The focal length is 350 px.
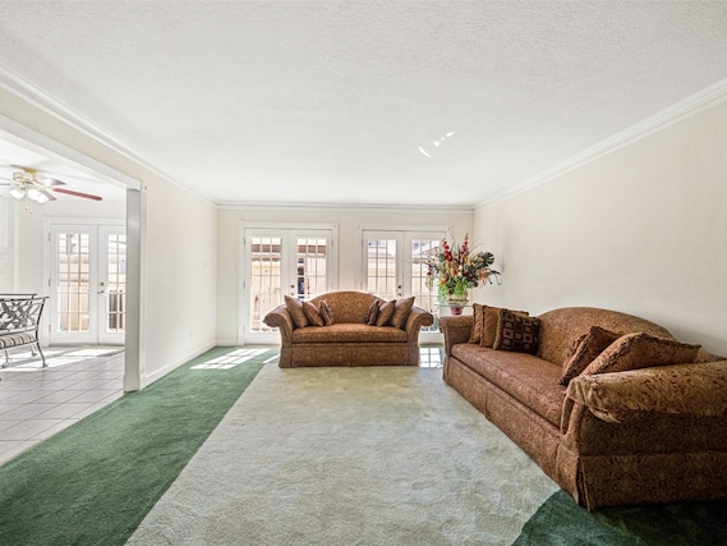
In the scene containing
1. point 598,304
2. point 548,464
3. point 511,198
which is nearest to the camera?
point 548,464

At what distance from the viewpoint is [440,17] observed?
1.66 metres

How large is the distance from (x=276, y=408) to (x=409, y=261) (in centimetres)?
366

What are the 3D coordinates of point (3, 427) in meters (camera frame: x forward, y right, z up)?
(2.66, -2.87, -1.23)

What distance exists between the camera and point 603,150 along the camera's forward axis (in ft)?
10.7

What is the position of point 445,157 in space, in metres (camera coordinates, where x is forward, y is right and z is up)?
(3.65, 0.85, 1.20)

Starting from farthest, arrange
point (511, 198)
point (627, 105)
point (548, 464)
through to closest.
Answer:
point (511, 198) > point (627, 105) > point (548, 464)

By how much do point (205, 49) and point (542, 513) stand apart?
3.04 m

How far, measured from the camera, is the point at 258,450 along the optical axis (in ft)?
7.84

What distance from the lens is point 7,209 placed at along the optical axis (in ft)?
17.7

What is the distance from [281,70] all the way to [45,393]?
155 inches

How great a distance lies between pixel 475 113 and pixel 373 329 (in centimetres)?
299

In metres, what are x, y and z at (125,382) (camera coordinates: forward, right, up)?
(3.51, -2.47, -1.14)

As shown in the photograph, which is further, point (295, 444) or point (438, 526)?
point (295, 444)

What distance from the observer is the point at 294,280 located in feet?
19.5

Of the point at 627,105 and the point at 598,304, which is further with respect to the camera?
the point at 598,304

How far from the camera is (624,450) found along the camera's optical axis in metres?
1.90

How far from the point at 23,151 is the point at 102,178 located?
120cm

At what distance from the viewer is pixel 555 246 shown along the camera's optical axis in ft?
13.0

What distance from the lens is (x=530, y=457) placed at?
93.3 inches

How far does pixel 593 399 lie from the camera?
5.57ft

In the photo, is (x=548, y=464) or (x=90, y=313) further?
(x=90, y=313)

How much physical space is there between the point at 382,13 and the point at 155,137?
2489mm
